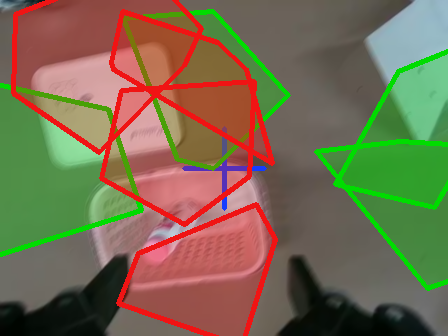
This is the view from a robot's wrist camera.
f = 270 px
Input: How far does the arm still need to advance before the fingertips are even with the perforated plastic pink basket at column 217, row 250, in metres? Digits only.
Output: 0.370
